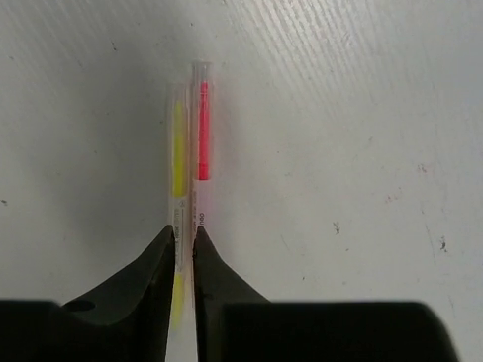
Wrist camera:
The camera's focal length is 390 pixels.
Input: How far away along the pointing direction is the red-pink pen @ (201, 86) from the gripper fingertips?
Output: Approx. 2.6 in.
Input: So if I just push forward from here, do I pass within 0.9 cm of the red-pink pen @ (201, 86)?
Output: no
